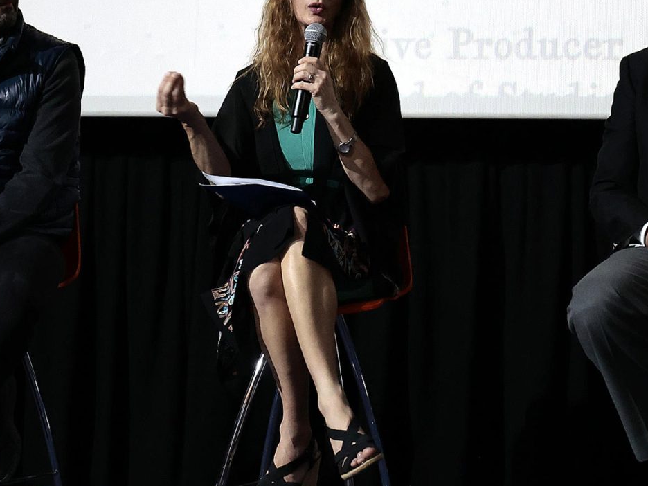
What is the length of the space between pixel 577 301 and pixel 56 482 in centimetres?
114

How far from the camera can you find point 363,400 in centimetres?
221

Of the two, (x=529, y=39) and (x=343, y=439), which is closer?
(x=343, y=439)

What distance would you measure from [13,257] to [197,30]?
3.43 ft

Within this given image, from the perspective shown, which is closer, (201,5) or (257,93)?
(257,93)

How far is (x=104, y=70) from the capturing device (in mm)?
3060

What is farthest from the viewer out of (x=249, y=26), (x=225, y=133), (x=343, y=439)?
(x=249, y=26)

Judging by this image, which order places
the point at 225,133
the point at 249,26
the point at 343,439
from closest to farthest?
the point at 343,439 < the point at 225,133 < the point at 249,26

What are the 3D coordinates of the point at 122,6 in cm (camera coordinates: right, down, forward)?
(-57, -67, 305)

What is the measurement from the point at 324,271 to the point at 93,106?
1.23m

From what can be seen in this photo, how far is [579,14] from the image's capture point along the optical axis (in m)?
2.71

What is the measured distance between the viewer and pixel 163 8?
3024 millimetres

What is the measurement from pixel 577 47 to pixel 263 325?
1.18m

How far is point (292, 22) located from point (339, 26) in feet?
0.35

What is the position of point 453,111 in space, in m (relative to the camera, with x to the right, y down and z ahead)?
(0.34, -0.34, 2.79)

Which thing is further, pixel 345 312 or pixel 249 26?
pixel 249 26

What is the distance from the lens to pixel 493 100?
9.07ft

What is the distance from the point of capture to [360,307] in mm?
2211

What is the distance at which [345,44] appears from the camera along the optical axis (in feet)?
7.74

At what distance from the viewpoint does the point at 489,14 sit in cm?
278

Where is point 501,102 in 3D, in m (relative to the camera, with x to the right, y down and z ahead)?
(0.46, -0.36, 2.76)

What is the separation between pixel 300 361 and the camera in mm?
2131

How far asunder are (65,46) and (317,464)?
1080 millimetres
